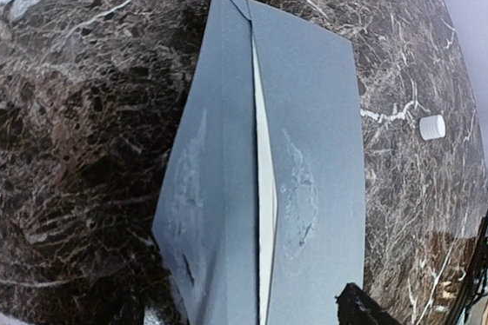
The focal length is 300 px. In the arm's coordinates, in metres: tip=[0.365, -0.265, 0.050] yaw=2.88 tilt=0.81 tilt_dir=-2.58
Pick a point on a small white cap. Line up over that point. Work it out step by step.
Small white cap: pixel (432, 126)
Where the gripper would land: (197, 280)
Offset right in the picture ≈ 0.250 m
Offset up in the picture ≈ 0.094 m
Picture right, in the arm's axes = (cos(yaw), sin(yaw)) = (cos(2.88), sin(2.88)) = (-0.966, 0.259)
Picture up, in the arm's axes = (-sin(yaw), cos(yaw)) = (-0.259, -0.966)
Move = offset right · picture right + offset up · picture up = 0.250 · (-0.966, 0.259) + 0.094 · (-0.259, -0.966) = (-0.266, -0.026) m
Target = tip + move = (0.365, -0.265) + (-0.266, -0.026) = (0.099, -0.291) m
Distance to move = √((-0.266)² + (-0.026)²) = 0.267 m
Lined up before the move (within 0.02 m)? 0.267 ≥ 0.02, so no
